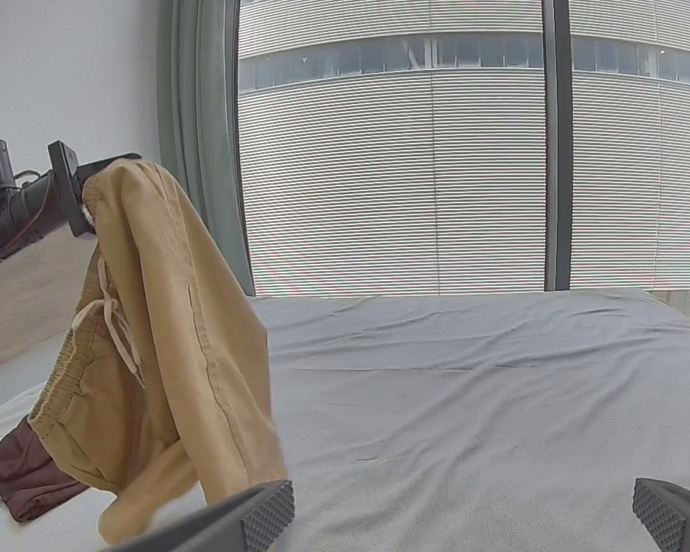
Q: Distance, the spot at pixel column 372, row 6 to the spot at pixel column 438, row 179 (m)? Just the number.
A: 0.84
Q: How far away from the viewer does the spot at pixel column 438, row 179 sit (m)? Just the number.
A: 1.50
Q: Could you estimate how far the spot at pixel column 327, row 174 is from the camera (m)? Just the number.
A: 1.63
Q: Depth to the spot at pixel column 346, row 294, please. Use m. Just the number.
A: 1.70
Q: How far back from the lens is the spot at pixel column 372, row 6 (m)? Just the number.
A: 1.44
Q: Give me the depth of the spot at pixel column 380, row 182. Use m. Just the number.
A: 1.57
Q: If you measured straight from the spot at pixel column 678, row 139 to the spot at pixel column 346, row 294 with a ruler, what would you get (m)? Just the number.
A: 1.63
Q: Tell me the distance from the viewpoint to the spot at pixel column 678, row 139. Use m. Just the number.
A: 1.05
